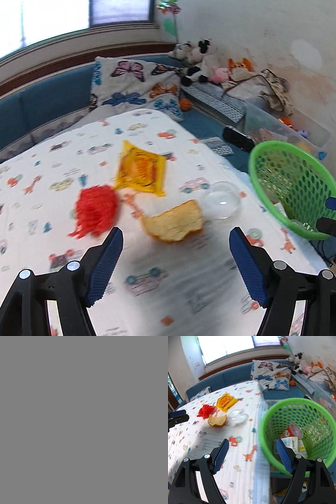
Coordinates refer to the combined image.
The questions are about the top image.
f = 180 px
breadth of the yellow snack packet located at (x=143, y=168) (cm): 8
closer: the yellow snack packet located at (x=143, y=168) or the blue sofa located at (x=28, y=109): yellow snack packet
